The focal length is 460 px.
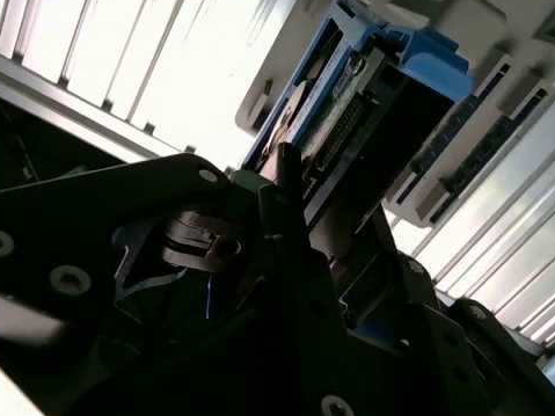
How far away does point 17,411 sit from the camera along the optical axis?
6.4cm

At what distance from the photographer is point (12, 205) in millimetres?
78

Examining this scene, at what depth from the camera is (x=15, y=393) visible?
0.063 m

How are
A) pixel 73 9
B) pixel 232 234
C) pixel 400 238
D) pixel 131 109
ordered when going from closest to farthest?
pixel 232 234, pixel 73 9, pixel 131 109, pixel 400 238

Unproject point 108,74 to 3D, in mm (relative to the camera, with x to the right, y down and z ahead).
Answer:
(-142, -112, 389)

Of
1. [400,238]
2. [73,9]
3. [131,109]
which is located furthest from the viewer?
[400,238]

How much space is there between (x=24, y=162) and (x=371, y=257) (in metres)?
1.437

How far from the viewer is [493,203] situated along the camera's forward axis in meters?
0.428

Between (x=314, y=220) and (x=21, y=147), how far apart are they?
1.409 metres

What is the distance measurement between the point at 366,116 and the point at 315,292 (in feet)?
0.191

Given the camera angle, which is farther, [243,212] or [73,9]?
[73,9]

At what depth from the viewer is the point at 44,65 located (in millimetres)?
387

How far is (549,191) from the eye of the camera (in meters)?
0.420

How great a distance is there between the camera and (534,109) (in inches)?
13.89

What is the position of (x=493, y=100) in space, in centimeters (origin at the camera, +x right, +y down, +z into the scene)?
(17.7, -8.8, 37.5)

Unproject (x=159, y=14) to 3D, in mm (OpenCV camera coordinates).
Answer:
(-93, -152, 365)

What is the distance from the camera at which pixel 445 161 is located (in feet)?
1.316

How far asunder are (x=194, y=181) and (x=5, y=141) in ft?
4.708

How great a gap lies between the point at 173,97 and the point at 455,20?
0.247 meters

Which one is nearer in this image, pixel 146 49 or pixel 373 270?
pixel 373 270

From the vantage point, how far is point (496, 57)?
348mm

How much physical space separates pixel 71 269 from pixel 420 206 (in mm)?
382

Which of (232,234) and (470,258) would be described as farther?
(470,258)
